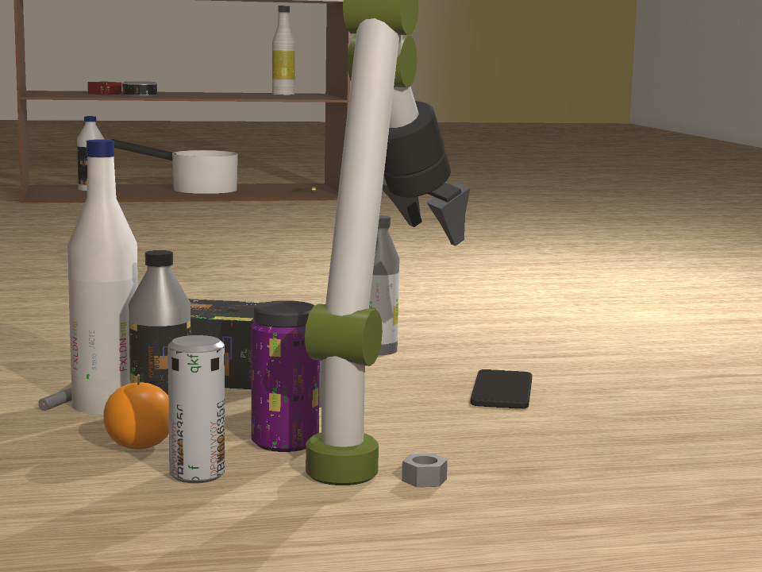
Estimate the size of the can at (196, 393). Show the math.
True span ≈ 13.9 cm
Edges: (196, 335), (196, 482)
Span in pixels = 482 - 335 = 147 px
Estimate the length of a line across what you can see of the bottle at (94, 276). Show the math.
True span ≈ 7.5 cm
Edges: (68, 277), (137, 275)
Span in pixels = sqrt((137 - 68)^2 + (277 - 275)^2) = 69 px
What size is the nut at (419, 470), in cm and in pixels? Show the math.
True span ≈ 4.2 cm
Edges: (402, 470), (446, 470)
Span in pixels = 446 - 402 = 44 px
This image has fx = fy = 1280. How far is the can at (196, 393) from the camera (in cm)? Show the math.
Distance = focal length * true span / span in pixels = 1280 * 13.9 / 147 = 121.0 cm
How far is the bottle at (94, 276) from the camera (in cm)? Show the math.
Distance = focal length * true span / span in pixels = 1280 * 7.5 / 69 = 139.1 cm
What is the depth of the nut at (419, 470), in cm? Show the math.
Distance = focal length * true span / span in pixels = 1280 * 4.2 / 44 = 122.2 cm
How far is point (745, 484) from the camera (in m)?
1.25
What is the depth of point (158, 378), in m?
1.38
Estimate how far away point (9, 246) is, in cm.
247.6
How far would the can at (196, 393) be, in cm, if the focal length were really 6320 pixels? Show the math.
Distance = focal length * true span / span in pixels = 6320 * 13.9 / 147 = 597.6 cm
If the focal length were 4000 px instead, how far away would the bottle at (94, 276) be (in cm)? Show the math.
Distance = focal length * true span / span in pixels = 4000 * 7.5 / 69 = 434.8 cm
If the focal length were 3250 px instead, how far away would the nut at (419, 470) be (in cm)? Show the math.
Distance = focal length * true span / span in pixels = 3250 * 4.2 / 44 = 310.2 cm
